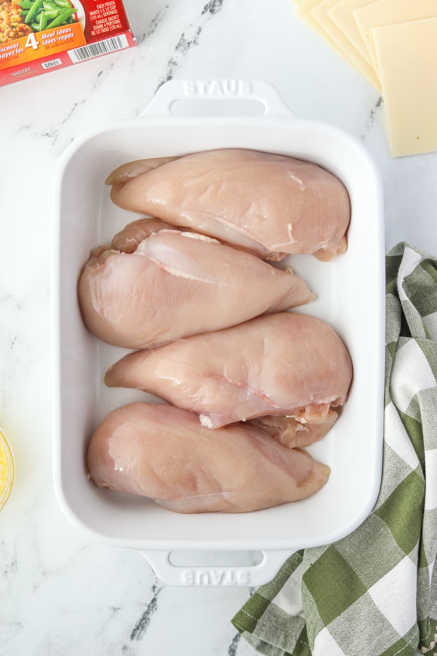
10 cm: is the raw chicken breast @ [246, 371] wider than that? No
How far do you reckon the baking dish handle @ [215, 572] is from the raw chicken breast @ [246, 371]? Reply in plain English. Going straight from the baking dish handle @ [215, 572] to the raw chicken breast @ [246, 371] covers 13.6 cm.
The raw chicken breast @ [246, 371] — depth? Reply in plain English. From where the picture was taken, the raw chicken breast @ [246, 371] is about 54.3 cm away.
